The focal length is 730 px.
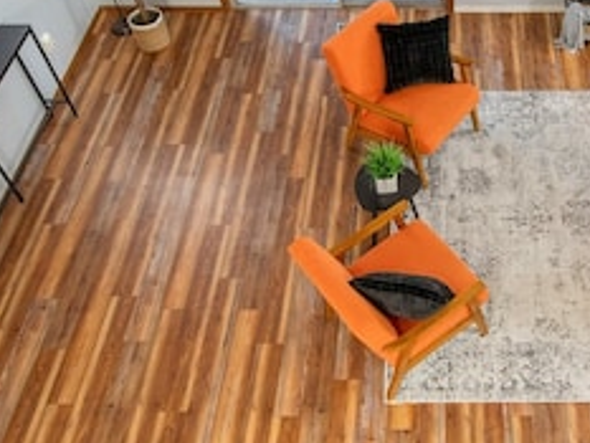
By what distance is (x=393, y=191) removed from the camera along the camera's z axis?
411cm

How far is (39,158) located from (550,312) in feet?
11.3

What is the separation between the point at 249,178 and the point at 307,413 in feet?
5.36

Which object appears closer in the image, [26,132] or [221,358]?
[221,358]

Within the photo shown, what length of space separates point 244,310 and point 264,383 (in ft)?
1.51

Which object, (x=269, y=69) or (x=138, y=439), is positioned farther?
(x=269, y=69)

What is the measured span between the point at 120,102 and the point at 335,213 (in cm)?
192

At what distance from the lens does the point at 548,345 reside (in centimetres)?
378

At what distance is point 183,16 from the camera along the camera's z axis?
19.5ft

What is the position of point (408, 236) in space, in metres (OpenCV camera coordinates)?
(0.62, 0.07, 3.83)

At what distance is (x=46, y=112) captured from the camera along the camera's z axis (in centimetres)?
534

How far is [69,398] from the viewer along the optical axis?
4.08 meters

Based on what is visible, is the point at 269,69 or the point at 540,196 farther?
the point at 269,69

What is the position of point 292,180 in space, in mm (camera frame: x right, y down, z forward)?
(11, -277, 4730)

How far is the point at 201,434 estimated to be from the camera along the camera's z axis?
3.84 metres

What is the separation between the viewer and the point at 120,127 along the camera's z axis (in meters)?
5.25

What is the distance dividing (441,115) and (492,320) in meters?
1.26

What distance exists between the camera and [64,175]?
5042mm

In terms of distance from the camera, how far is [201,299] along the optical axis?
431 centimetres

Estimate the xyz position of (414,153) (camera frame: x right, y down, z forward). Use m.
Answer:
(0.74, -0.42, 4.34)

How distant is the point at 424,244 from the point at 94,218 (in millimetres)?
2144
